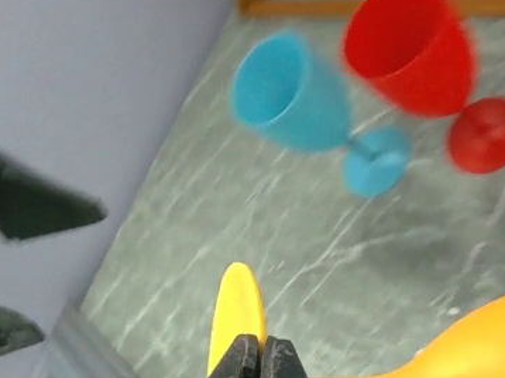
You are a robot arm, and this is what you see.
If I pad the canvas so the red cup at (405, 35) ends up centred, which side needs the extra padding, left or right? Right.
Suppose the wrist-camera picture is spun 180 degrees. Of the blue goblet at (298, 110) or the red cup at (405, 35), which ends up closer to the image's bottom? The red cup.
